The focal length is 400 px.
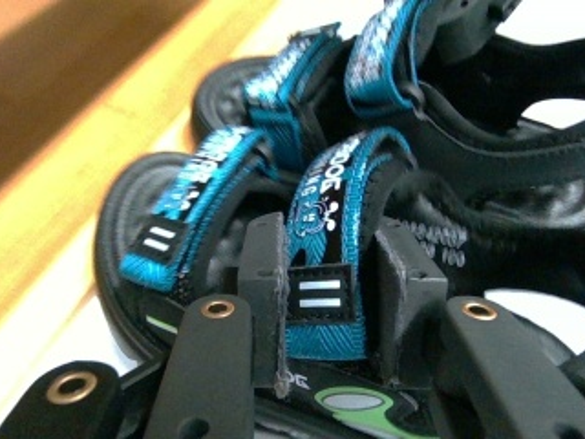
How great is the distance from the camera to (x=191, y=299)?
0.326 ft

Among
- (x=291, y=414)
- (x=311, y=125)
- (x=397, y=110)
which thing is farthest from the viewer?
(x=311, y=125)

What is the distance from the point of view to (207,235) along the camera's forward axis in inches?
4.03

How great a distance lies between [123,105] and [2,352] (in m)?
0.137

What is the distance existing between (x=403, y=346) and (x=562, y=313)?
0.133 m

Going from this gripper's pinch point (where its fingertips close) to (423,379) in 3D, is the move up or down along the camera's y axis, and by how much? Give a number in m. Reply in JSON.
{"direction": "down", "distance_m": 0.023}

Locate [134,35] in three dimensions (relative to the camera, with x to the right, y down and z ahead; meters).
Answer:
(-0.103, -0.120, 0.257)

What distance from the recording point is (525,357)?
0.185 ft

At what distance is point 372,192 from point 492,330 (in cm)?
3.7

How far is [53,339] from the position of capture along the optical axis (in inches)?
6.07

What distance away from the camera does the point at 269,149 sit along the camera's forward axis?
0.432 feet

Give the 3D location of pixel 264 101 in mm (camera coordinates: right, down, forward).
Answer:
(-11, -45, 153)

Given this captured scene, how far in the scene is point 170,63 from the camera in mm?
243

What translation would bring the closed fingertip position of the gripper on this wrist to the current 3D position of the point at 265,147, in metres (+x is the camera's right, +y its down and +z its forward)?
(-0.017, -0.031, 0.017)

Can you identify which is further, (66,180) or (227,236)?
(66,180)

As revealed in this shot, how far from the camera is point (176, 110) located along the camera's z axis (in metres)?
0.221

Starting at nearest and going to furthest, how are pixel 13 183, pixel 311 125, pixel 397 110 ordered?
1. pixel 397 110
2. pixel 311 125
3. pixel 13 183

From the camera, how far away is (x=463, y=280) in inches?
4.08

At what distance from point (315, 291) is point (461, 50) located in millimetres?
118

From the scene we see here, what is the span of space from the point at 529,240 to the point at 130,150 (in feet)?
0.602

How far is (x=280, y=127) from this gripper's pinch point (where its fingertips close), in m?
0.058

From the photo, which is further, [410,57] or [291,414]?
[410,57]

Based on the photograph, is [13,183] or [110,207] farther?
[13,183]

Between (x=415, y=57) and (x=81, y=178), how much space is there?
0.163m

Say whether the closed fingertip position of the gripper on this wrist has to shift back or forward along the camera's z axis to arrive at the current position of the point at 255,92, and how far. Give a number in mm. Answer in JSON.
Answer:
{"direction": "forward", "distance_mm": 42}

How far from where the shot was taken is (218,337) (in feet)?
0.199

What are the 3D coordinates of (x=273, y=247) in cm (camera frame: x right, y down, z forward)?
(-0.4, 0.6, 8.2)
